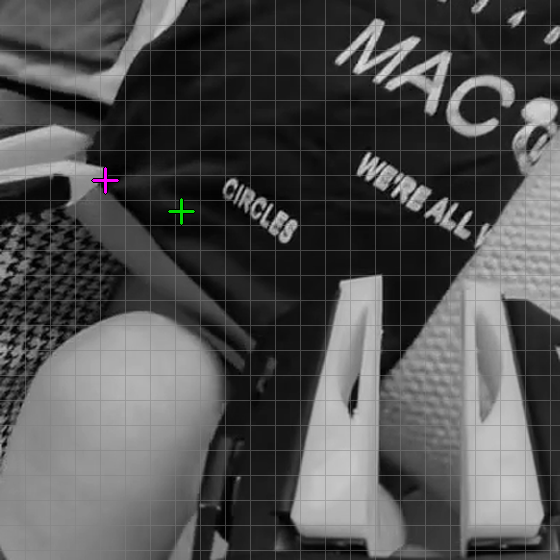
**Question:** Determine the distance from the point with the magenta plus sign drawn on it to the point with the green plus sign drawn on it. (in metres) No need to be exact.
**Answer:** Roughly 0.07 meters.

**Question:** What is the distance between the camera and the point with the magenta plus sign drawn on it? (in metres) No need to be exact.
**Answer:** Somewhere near 0.23 meters.

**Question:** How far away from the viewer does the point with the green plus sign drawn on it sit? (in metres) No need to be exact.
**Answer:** Its depth is about 0.21 meters.

